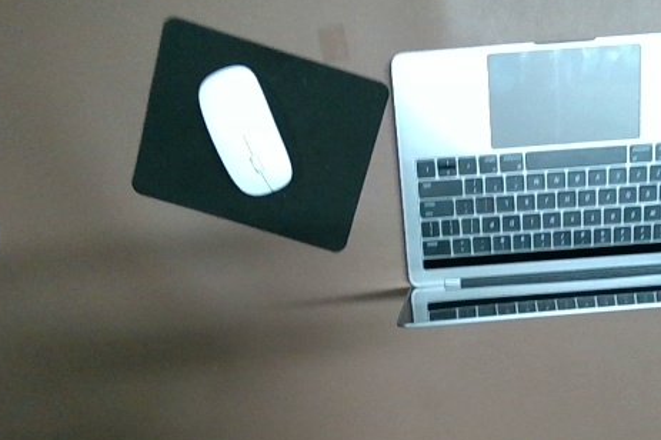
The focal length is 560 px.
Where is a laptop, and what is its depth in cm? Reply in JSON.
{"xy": [564, 167], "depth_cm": 50.4}
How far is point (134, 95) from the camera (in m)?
0.494
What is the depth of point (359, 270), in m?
0.531
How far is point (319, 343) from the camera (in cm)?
54.8
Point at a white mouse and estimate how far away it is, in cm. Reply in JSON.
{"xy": [237, 117], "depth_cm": 47.8}
